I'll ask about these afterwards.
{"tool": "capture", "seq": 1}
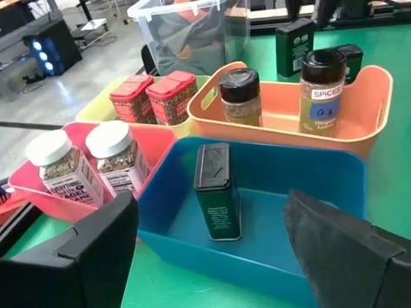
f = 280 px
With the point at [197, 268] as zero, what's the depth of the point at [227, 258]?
-5.1 centimetres.
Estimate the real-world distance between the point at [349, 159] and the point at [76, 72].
That's roughly 359.6 centimetres.
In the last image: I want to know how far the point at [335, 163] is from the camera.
The point at [335, 163] sits about 26.5 centimetres away.
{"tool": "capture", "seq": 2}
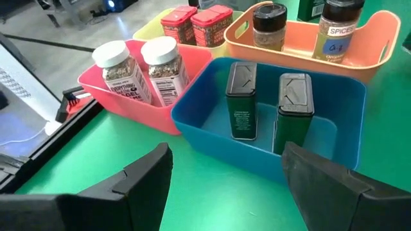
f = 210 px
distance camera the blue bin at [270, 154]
I'd say 18.4 centimetres.
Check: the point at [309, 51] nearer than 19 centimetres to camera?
No
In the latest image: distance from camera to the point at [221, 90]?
32.1 centimetres or so.
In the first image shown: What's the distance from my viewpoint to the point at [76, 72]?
The point at [76, 72] sits about 326.5 centimetres away.
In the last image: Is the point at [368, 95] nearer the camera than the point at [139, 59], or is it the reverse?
I'd say the point at [368, 95].
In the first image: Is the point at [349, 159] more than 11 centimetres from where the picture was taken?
Yes
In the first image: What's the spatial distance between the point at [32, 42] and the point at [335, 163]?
Straight line: 379.7 centimetres.
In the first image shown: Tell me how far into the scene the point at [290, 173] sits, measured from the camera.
29.2 centimetres or so.
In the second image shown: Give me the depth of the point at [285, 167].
Its depth is about 10.1 centimetres.
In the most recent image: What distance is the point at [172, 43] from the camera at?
Estimated at 26.1 centimetres.
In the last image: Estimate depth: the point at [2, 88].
225.0 centimetres.
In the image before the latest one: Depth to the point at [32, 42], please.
310.3 centimetres from the camera.
